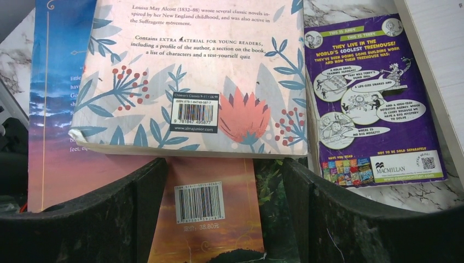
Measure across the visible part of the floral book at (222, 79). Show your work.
Real size ≈ 12.7 cm
Opposite edges: (81, 79), (305, 79)
Size in pixels = 305 - 81 = 224 px
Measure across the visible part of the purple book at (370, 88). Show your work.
Real size ≈ 19.4 cm
Opposite edges: (360, 19), (384, 184)
Size in pixels = √((384 - 360)² + (184 - 19)²) = 167 px
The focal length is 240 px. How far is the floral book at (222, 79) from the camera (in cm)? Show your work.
Distance from the camera = focal length × real size / size in pixels = 240 × 12.7 / 224 = 13.6 cm
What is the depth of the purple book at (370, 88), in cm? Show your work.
Distance from the camera = focal length × real size / size in pixels = 240 × 19.4 / 167 = 27.9 cm
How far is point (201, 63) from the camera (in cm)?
13.5
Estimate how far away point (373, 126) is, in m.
0.262
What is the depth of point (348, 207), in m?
0.071
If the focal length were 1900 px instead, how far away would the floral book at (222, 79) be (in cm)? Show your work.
Distance from the camera = focal length × real size / size in pixels = 1900 × 12.7 / 224 = 107.7 cm
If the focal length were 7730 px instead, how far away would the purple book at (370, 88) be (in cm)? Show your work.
Distance from the camera = focal length × real size / size in pixels = 7730 × 19.4 / 167 = 898.0 cm
